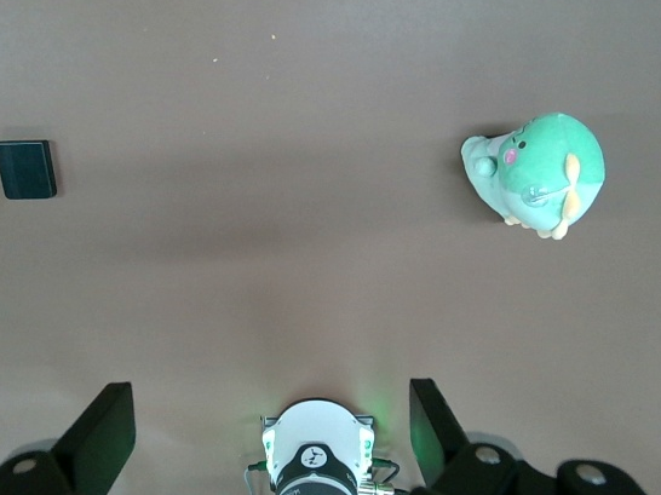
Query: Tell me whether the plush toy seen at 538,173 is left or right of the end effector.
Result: Right, that's it.
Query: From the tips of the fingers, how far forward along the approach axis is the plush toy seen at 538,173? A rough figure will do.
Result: 0.32 m or so.
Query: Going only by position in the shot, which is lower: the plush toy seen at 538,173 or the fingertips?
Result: The fingertips are lower in the shot.
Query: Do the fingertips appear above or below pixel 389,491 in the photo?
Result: The fingertips appear above pixel 389,491 in the photo.
